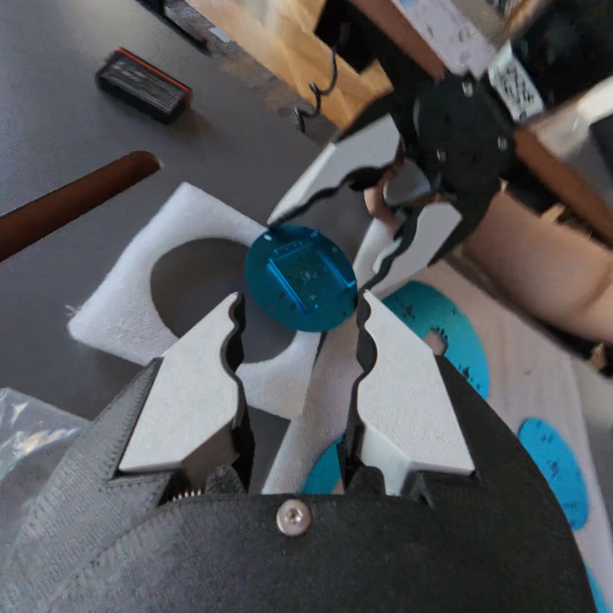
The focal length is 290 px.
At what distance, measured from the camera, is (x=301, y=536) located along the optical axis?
0.152 ft

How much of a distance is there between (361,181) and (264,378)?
0.524 ft

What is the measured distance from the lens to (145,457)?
6.1 centimetres

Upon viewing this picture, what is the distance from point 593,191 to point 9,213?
0.743 m

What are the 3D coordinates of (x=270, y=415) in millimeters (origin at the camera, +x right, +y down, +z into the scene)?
(-21, 62, 156)

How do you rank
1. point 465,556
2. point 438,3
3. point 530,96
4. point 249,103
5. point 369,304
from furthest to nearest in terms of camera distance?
point 438,3, point 249,103, point 530,96, point 369,304, point 465,556

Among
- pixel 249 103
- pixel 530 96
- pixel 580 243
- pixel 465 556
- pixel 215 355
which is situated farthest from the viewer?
pixel 580 243

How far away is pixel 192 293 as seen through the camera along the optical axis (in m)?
0.170

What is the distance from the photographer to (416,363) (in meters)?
0.088

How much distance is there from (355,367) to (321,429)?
4.9 cm

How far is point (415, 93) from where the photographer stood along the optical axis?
0.618 ft

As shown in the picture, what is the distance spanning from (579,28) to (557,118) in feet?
2.671

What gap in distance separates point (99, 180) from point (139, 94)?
8.4 cm

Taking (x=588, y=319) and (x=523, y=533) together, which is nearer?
(x=523, y=533)

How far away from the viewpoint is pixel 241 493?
55mm

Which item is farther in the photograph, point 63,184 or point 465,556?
point 63,184

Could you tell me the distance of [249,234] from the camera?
19.7 cm

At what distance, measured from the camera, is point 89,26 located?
241 mm

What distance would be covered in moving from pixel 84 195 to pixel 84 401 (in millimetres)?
124

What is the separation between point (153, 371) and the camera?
8.5 cm

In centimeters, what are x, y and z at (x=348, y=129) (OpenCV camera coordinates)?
(2.6, -11.0, 18.5)

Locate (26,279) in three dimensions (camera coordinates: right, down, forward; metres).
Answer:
(-0.136, -0.012, 0.137)

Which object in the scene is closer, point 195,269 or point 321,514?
point 321,514
